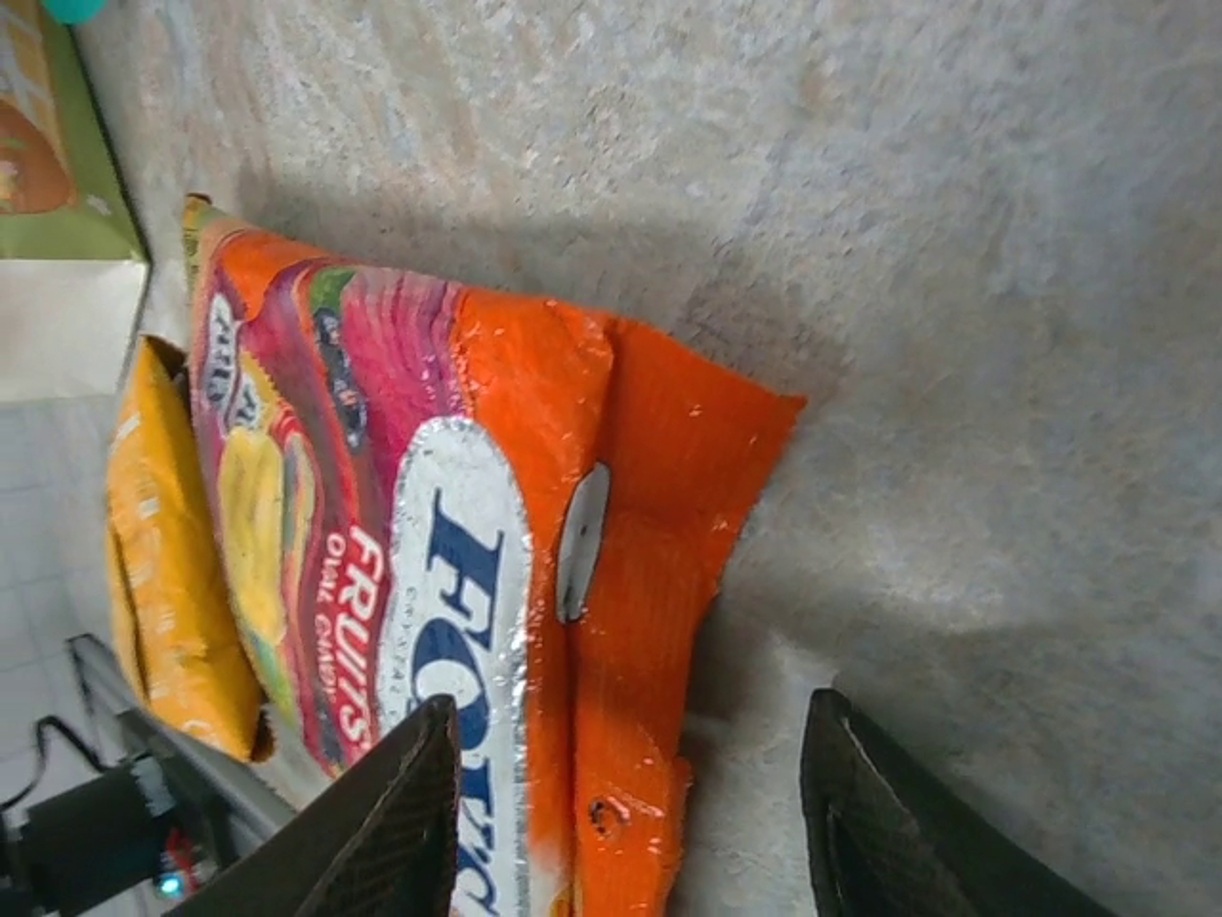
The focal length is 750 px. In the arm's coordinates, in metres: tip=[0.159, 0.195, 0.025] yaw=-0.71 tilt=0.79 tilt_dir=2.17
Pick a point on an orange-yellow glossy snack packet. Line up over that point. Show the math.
Orange-yellow glossy snack packet: at (413, 459)
Going straight down, the gripper lands at: (664, 713)
Gap right in the image: about -0.042 m
Gap up in the image: about 0.029 m
Image right, in the arm's axes = (cos(yaw), sin(yaw)) = (cos(-0.71), sin(-0.71)) = (0.758, -0.652)
Image up, in the arm's axes = (-sin(yaw), cos(yaw)) = (0.652, 0.758)
Move = gap right * image right + gap up * image up = -0.042 * (0.758, -0.652) + 0.029 * (0.652, 0.758) = (-0.013, 0.049) m
Target = tip + move = (0.159, 0.195) + (-0.013, 0.049) = (0.146, 0.244) m
Length of the move = sqrt((-0.013)^2 + 0.049^2) = 0.051 m
Lined up already (within 0.02 m)? 0.051 >= 0.02, so no
